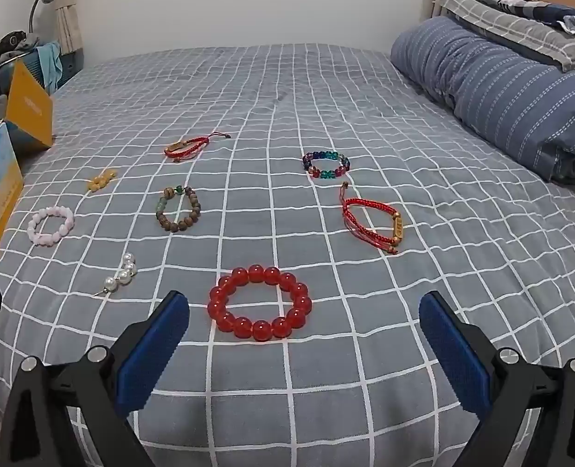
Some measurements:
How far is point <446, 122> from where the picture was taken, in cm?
58.2 cm
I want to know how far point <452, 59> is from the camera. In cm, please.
56.5 cm
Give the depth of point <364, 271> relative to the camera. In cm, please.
23.9 cm
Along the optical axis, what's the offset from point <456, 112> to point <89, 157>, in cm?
-21.0 cm
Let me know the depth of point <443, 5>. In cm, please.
63.2 cm
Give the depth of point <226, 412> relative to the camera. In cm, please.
14.4 cm
